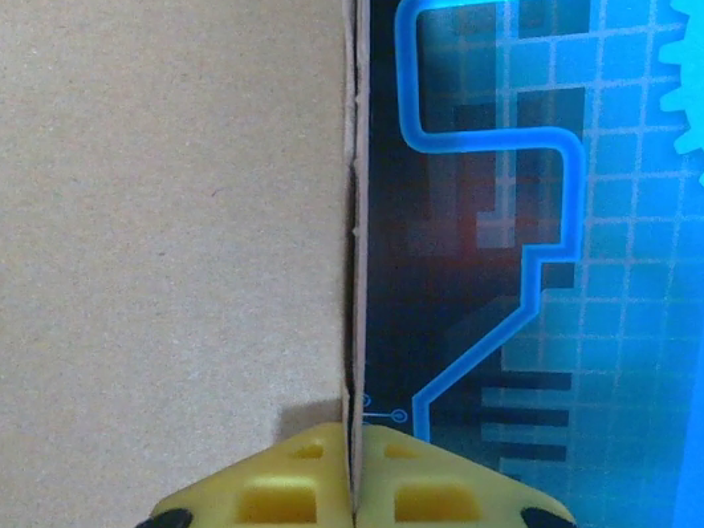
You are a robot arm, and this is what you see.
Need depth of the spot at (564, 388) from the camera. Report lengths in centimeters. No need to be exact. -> 51 centimeters
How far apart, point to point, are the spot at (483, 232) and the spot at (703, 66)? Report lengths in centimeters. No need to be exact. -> 21 centimeters
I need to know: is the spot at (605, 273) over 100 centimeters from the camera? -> No
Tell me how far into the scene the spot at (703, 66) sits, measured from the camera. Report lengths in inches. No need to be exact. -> 15 inches
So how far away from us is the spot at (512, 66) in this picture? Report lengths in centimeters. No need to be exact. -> 42 centimeters
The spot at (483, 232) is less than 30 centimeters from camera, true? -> No
